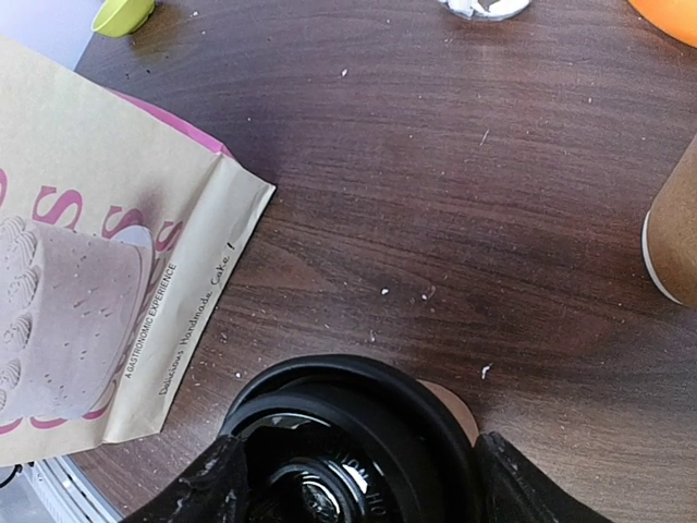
> Tell me the distance from the viewpoint to the spot at pixel (494, 498). Use m.
0.074 meters
> From the spot at pixel (47, 287), how far is the spot at pixel (100, 424) in m?
0.123 meters
> The spot at pixel (350, 236) further away than the spot at pixel (47, 287)?
yes
> I need to know: is the spot at pixel (378, 385) over 0.07 meters from the camera?
yes
> From this vantage point, how far off is the spot at pixel (100, 424) in m?
0.181 meters
> Camera distance of the spot at pixel (466, 106) in m?
0.197 meters
